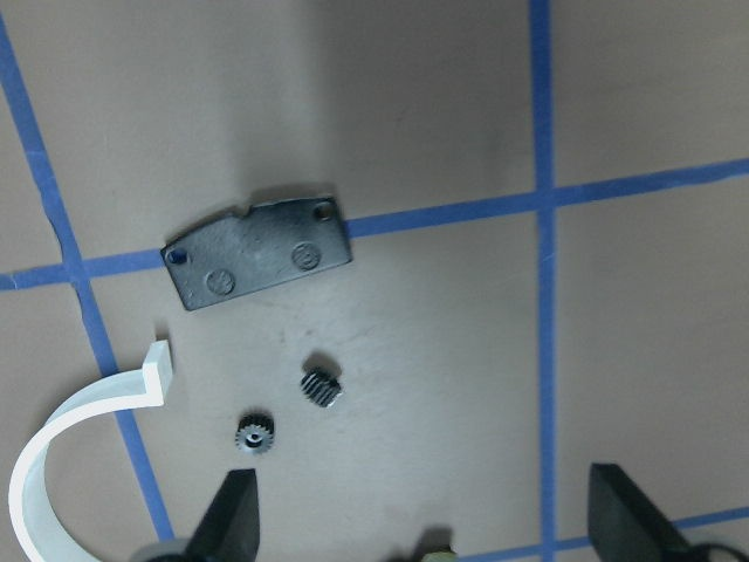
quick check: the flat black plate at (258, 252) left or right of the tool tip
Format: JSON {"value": "left"}
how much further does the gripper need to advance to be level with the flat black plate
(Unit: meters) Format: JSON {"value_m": 0.119}
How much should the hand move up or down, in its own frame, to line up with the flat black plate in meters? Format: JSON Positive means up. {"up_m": 0.061}
